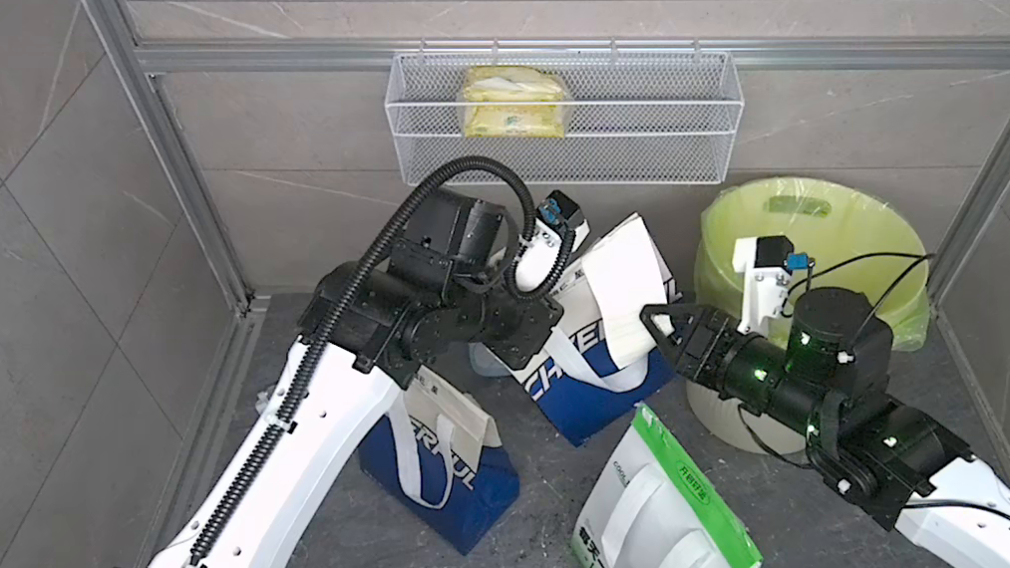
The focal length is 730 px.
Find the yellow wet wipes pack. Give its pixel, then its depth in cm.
(499, 102), 88.8 cm
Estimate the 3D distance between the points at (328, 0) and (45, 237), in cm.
42.8
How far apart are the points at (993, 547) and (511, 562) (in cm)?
58.0
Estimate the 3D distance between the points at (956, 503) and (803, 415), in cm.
12.6
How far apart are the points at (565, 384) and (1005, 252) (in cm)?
76.9
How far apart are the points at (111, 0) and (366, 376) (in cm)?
72.9
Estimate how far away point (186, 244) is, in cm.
111.0
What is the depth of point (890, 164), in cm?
107.7
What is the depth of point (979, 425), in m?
1.113
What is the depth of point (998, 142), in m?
1.044
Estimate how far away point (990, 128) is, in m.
1.033
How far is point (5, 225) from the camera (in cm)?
74.5
